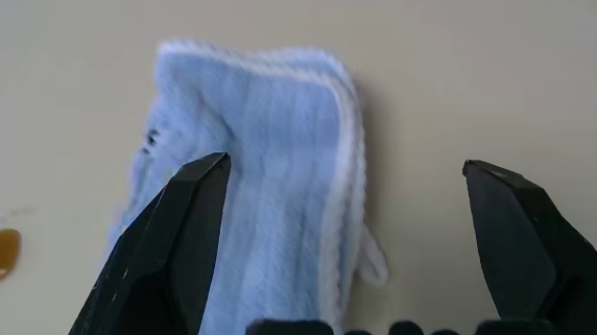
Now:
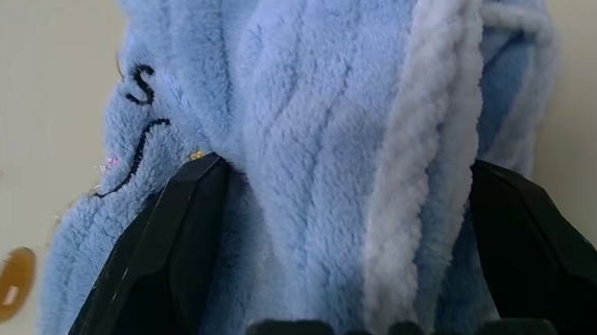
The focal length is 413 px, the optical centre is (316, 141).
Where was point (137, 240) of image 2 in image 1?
on the gripper
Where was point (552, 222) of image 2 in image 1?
on the gripper
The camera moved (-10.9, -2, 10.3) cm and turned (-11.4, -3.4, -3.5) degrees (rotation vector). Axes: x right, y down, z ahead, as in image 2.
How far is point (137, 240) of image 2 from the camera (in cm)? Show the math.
Match in image 1: it moves with the camera, so can't triangulate
Depth by eye: about 7.9 cm
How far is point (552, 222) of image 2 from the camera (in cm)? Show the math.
Match in image 1: it moves with the camera, so can't triangulate
Depth by eye: about 8.5 cm
